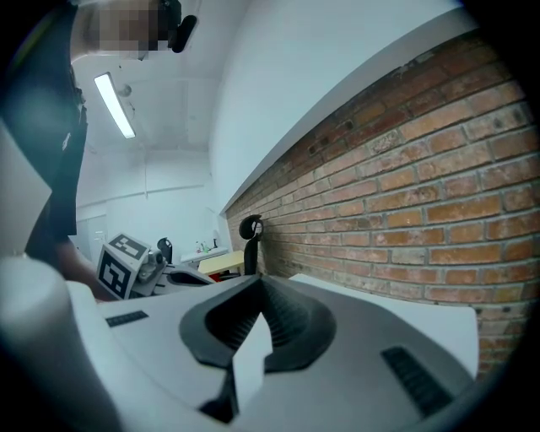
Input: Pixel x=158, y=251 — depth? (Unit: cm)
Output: about 16.9 cm
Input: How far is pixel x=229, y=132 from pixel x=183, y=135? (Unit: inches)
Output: about 72.0 in
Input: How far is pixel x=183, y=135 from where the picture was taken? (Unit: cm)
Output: about 201.1 cm
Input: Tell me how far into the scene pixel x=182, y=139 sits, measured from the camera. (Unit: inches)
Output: about 83.1 in
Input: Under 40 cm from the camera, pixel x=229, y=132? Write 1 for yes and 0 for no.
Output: 0
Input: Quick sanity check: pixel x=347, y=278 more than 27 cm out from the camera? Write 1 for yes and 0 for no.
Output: 1
